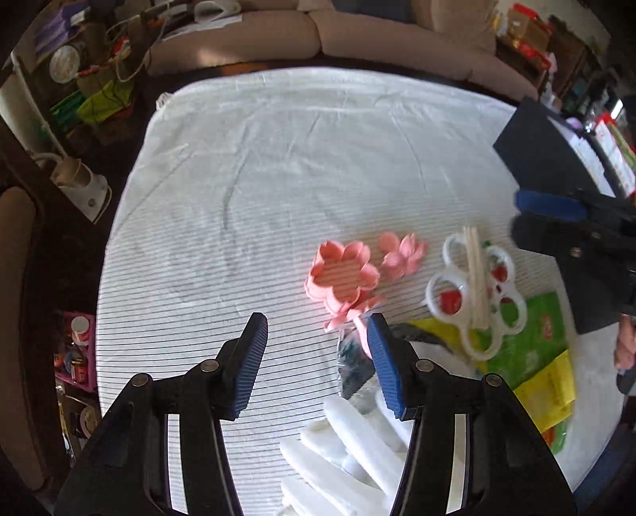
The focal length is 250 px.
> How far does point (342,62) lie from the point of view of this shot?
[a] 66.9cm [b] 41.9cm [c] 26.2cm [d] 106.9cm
a
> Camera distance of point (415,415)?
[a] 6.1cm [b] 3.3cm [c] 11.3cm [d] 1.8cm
a
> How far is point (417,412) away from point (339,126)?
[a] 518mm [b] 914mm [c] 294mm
c
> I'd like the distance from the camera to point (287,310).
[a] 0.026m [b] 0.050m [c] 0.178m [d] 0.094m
c
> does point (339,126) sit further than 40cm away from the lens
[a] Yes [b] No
b
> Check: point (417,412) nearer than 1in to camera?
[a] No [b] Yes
a
